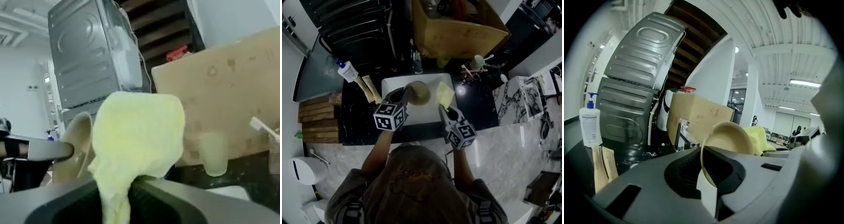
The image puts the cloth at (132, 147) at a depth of 0.1m.
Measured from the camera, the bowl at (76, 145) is 0.2m away.
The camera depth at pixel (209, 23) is 1.4m.
